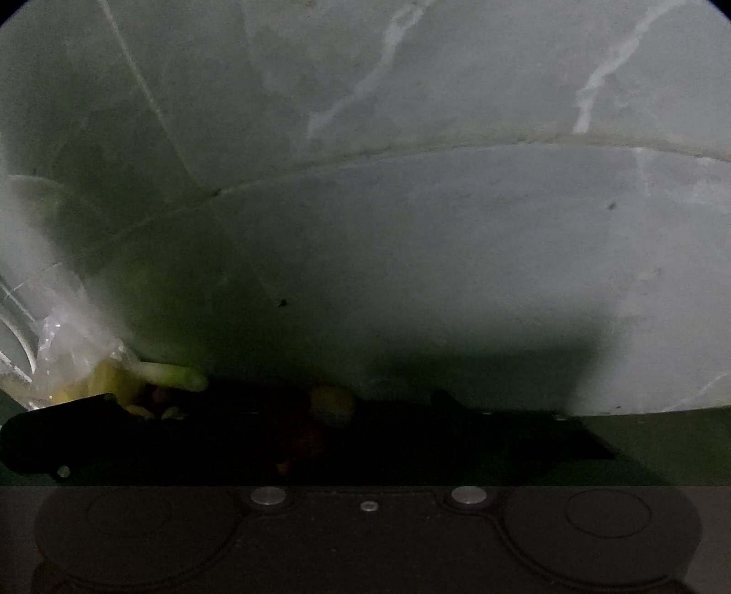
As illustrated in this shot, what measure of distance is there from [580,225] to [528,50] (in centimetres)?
6.1

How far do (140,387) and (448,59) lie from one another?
1.016 ft

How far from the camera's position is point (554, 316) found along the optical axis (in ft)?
0.430

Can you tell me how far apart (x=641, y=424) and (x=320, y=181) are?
19.3 cm

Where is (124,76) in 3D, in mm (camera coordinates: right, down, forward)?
(-95, -93, 80)

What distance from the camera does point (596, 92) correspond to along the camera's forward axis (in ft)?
0.210

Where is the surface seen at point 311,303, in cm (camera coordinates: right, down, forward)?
(-2.8, -0.7, 16.0)

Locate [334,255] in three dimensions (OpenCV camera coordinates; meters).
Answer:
(-0.015, -0.025, 0.136)

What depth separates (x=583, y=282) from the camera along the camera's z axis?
116 mm

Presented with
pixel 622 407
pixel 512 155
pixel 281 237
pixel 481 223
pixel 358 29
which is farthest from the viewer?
pixel 622 407

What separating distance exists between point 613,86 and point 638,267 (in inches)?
2.81

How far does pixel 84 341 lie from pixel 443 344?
0.310m

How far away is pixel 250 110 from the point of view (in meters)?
0.092

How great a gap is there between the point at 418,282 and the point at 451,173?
5.0cm

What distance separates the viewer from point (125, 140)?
0.104 meters

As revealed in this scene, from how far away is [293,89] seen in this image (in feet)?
0.279

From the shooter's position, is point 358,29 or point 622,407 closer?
point 358,29

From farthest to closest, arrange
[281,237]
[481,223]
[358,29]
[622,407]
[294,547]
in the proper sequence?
[622,407] → [281,237] → [481,223] → [358,29] → [294,547]

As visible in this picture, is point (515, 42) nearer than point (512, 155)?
Yes

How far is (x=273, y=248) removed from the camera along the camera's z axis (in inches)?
5.52

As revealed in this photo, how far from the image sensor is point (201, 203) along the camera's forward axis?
127 mm

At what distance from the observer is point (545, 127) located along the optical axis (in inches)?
3.07

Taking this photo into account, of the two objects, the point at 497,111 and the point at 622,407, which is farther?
the point at 622,407
